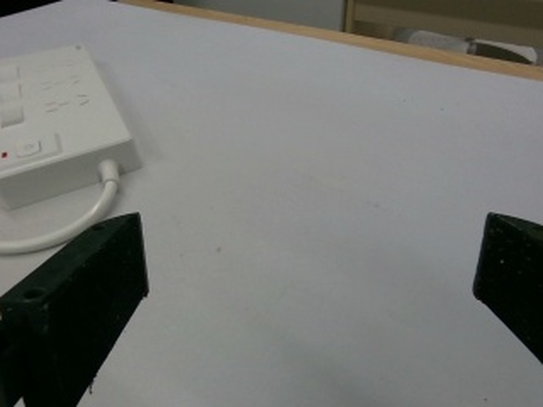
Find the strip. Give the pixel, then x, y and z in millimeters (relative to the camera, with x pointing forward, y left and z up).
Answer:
[53, 119], at (262, 155, 60)

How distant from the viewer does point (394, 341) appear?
15.5 cm

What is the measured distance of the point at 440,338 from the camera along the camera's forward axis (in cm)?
15.5

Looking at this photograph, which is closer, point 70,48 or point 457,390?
point 457,390

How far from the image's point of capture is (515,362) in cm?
14.6

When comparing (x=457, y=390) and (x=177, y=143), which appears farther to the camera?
(x=177, y=143)

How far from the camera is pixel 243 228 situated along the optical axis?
0.208 m

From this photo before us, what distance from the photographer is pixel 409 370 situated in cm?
14.6

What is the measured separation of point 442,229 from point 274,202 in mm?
96

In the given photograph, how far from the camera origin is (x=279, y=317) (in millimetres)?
166

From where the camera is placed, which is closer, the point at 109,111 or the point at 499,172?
the point at 499,172

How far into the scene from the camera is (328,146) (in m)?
0.265

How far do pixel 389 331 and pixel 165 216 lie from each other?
137 mm

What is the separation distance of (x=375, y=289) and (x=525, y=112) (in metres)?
0.224

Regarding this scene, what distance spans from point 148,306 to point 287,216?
0.088 metres

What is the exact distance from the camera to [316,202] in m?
0.222

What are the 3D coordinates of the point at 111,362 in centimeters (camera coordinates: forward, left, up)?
(15.4, 6.7, -6.6)

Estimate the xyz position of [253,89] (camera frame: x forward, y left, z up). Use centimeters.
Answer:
(33.9, 1.6, 10.5)
